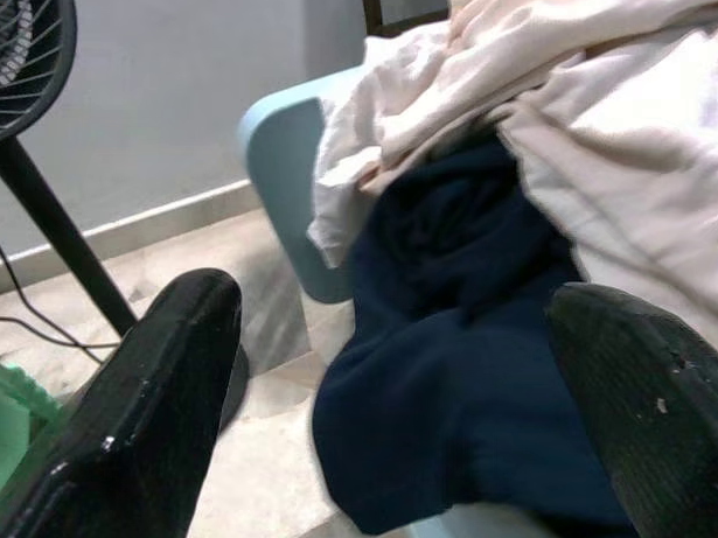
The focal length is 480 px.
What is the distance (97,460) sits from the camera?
2.15 inches

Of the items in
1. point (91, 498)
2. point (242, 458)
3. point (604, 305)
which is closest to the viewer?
point (91, 498)

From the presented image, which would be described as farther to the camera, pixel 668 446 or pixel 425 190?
pixel 425 190

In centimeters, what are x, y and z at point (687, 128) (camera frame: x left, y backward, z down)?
(-10.1, -14.2, -4.3)

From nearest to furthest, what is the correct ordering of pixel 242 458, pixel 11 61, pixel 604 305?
1. pixel 604 305
2. pixel 11 61
3. pixel 242 458

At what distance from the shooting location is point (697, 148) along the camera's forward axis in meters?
0.139

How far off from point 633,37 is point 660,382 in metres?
0.162

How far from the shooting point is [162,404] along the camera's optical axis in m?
0.063

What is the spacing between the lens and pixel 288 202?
353 millimetres

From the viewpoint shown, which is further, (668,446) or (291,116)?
(291,116)

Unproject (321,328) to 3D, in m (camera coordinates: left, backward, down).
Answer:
(0.079, -1.000, 0.127)

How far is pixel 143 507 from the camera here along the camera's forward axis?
61 millimetres

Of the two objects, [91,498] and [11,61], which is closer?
[91,498]

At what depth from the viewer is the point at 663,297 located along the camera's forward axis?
154 mm

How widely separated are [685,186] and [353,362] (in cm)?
15.4

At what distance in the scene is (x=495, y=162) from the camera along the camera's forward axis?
0.220 m

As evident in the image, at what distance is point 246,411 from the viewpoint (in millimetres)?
893

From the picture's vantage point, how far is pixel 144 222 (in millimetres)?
1158

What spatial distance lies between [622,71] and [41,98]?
47.1 centimetres

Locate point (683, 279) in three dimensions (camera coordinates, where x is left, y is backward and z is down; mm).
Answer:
(-102, -146, 3)

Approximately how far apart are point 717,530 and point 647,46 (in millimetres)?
172

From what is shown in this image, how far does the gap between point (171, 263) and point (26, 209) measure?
0.558m

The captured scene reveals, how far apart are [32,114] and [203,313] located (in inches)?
18.50
